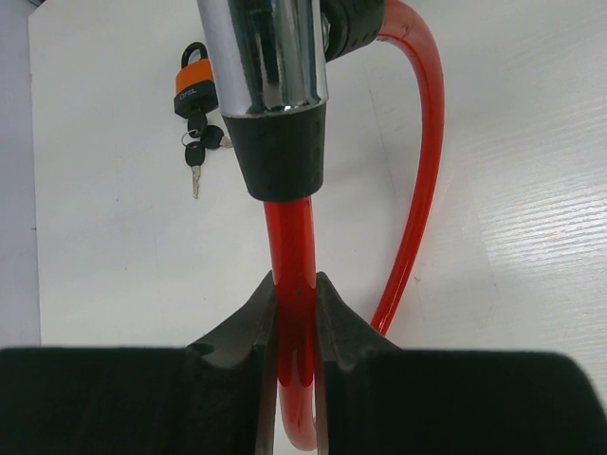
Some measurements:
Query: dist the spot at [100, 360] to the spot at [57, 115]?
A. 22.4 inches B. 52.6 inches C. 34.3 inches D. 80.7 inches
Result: A
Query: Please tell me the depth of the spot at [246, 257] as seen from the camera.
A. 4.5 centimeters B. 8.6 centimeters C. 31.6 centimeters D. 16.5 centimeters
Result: C
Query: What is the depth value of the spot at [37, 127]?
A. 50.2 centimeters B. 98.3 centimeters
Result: A
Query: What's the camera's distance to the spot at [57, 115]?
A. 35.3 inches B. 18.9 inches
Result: B
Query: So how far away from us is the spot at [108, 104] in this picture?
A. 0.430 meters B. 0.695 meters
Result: A
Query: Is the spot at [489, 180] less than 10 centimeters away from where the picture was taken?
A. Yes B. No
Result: B
